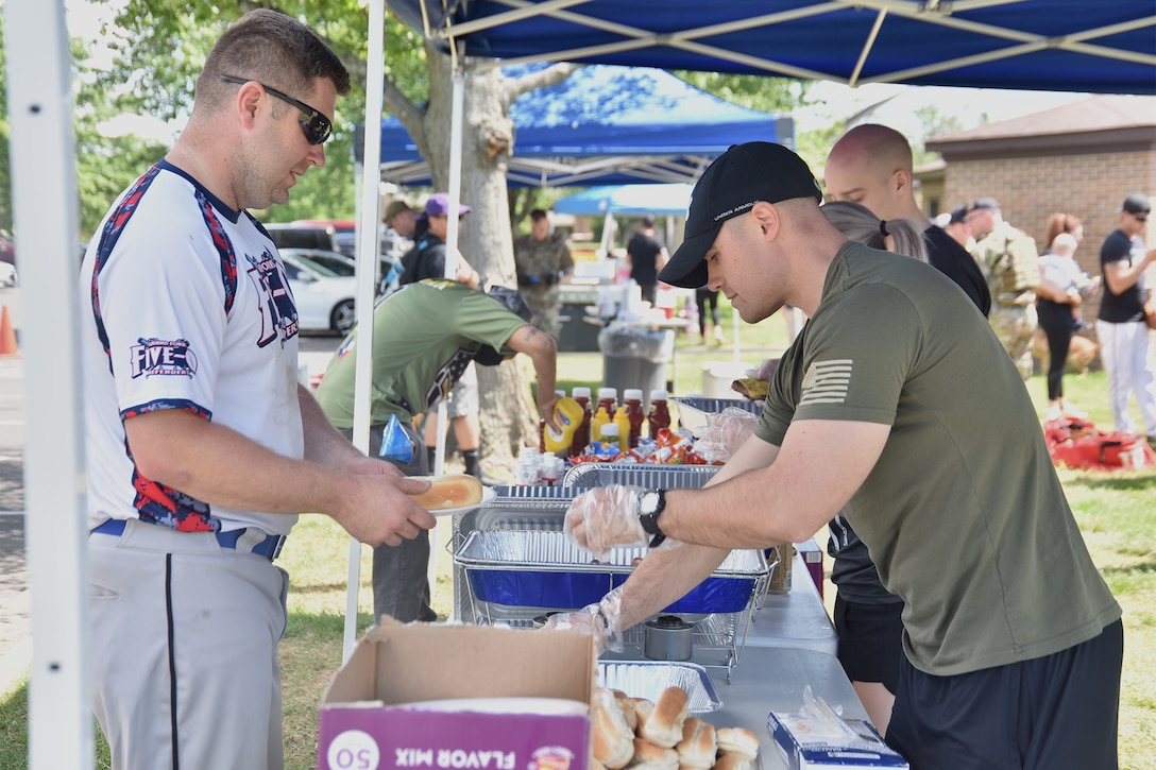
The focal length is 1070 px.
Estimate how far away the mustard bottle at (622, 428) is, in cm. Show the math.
Endpoints: (619, 406), (628, 449)
Physical span ≈ 16.7 cm
Apparent span = √((628 - 619)² + (449 - 406)²) = 44 px
Depth = focal length · physical span / apparent span = 1070 · 16.7 / 44 = 406.1 cm
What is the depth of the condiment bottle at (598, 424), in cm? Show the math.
Endpoints: (606, 407), (589, 441)
Physical span ≈ 14.4 cm
Apparent span = √((606 - 589)² + (441 - 407)²) = 38 px
Depth = focal length · physical span / apparent span = 1070 · 14.4 / 38 = 405.5 cm
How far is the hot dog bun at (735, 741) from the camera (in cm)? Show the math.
Endpoints: (715, 735), (759, 747)
Physical span ≈ 6.8 cm
Apparent span = √((759 - 715)² + (747 - 735)²) = 46 px
Depth = focal length · physical span / apparent span = 1070 · 6.8 / 46 = 158.2 cm
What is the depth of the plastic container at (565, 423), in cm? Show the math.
Endpoints: (571, 397), (547, 452)
Physical span ≈ 22.8 cm
Apparent span = √((571 - 547)² + (452 - 397)²) = 60 px
Depth = focal length · physical span / apparent span = 1070 · 22.8 / 60 = 406.6 cm
